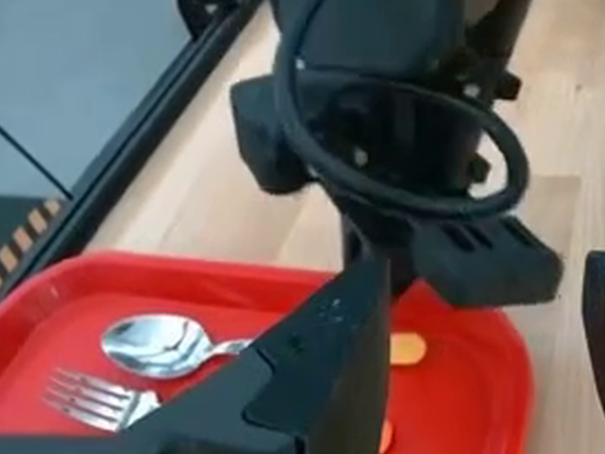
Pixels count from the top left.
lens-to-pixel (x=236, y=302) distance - 480 millimetres
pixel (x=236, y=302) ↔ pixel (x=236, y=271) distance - 21 millimetres
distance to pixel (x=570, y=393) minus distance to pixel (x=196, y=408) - 298 millimetres
